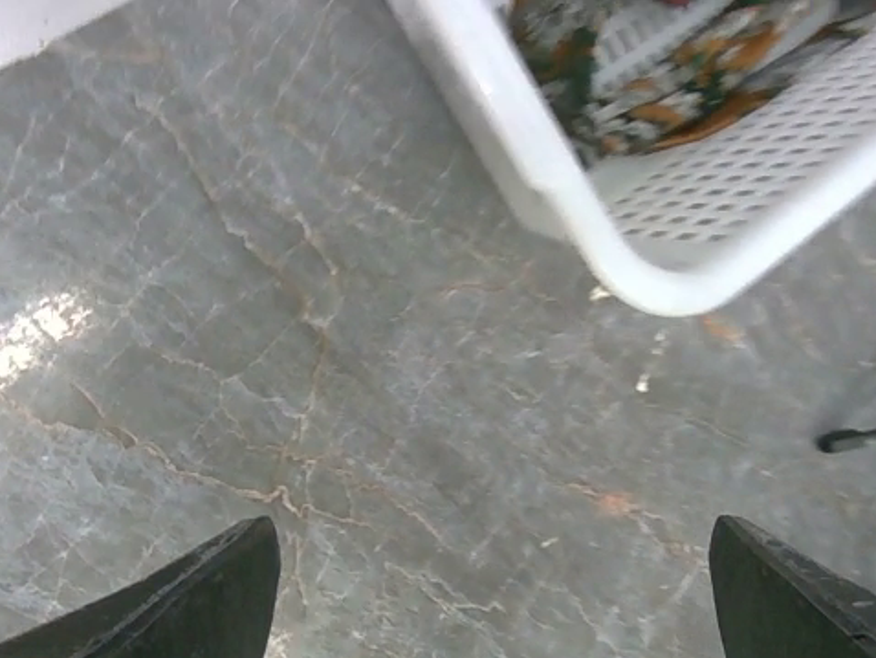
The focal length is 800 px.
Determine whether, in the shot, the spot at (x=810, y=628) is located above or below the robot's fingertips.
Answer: below
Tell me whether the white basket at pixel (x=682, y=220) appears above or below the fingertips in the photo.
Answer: above
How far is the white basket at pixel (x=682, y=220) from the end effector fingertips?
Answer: 18.2 cm
